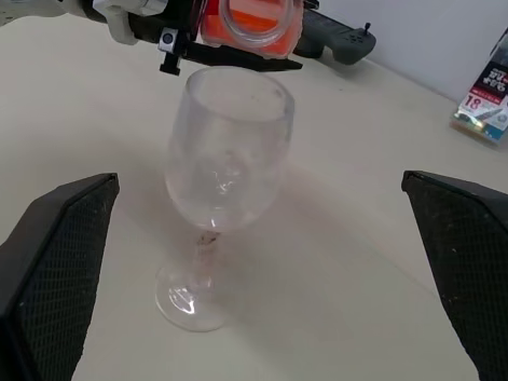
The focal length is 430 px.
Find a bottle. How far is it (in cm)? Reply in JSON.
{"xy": [254, 11], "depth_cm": 22.6}
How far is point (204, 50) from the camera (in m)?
0.255
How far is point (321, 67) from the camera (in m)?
0.675
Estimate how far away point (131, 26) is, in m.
0.249
